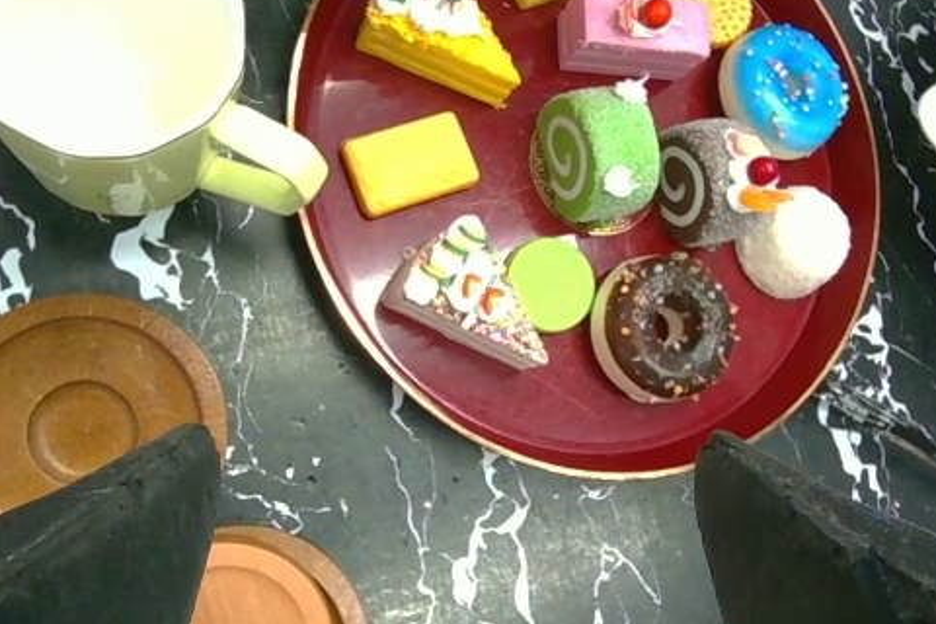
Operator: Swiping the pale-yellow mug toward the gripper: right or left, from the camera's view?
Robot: right
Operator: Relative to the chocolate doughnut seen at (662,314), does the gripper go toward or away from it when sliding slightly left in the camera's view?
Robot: away from
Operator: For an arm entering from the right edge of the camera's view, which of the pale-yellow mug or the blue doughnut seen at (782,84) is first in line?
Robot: the blue doughnut
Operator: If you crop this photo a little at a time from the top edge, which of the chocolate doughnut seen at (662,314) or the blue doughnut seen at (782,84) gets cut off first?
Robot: the blue doughnut
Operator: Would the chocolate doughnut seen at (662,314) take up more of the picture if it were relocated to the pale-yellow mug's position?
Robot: yes
